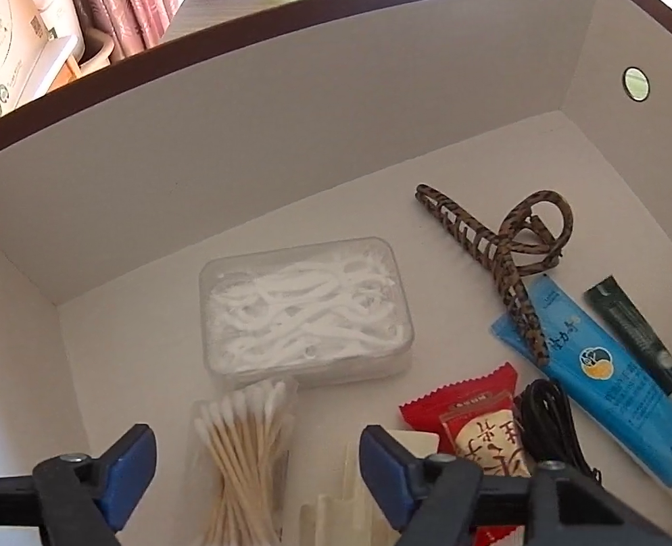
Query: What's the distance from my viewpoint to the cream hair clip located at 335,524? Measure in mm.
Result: About 157 mm from the camera.
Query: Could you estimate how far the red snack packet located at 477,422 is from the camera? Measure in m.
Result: 0.182 m.
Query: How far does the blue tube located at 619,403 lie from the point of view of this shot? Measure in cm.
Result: The depth is 19.5 cm.
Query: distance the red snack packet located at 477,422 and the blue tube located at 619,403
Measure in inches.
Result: Roughly 3.0 in.
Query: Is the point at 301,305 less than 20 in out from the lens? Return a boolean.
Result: true
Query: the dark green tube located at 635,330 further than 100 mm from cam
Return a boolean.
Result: true
